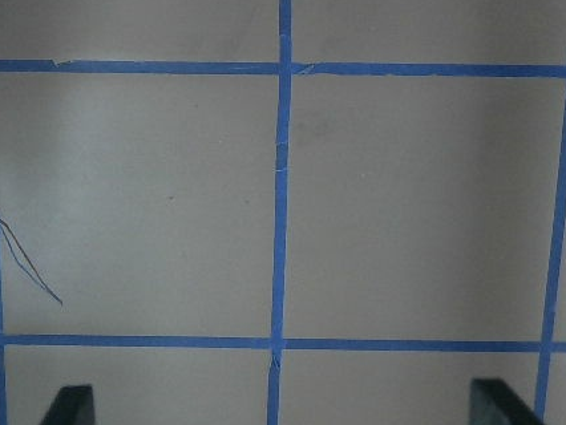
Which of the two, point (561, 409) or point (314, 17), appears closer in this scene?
point (314, 17)

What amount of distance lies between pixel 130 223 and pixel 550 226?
0.360 metres

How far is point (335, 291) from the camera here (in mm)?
550

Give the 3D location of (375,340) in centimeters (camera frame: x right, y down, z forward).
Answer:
(8.1, 11.3, 56.2)

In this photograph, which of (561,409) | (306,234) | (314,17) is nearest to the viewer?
(314,17)

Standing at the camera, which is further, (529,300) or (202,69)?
(529,300)

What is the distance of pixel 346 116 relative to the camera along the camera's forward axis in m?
0.517

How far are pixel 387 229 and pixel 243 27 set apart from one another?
20.9 centimetres

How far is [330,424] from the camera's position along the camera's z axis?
576 millimetres

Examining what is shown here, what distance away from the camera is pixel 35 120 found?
498mm

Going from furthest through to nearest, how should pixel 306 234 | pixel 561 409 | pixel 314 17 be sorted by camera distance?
pixel 561 409 → pixel 306 234 → pixel 314 17

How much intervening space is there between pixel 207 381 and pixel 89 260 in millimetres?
151

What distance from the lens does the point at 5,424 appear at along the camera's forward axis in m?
0.553

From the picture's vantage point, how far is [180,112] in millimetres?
506

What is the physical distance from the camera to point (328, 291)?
54.9cm

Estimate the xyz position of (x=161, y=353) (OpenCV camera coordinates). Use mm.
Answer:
(-108, 126, 550)

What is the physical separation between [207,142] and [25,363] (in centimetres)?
25.6

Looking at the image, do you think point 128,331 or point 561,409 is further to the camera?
point 561,409

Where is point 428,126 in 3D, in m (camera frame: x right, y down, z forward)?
(0.121, -0.072, 0.525)

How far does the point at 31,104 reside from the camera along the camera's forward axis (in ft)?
1.624

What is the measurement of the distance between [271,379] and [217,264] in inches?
4.56

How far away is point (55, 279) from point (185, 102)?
0.629 ft

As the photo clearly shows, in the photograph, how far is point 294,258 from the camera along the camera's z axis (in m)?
0.540
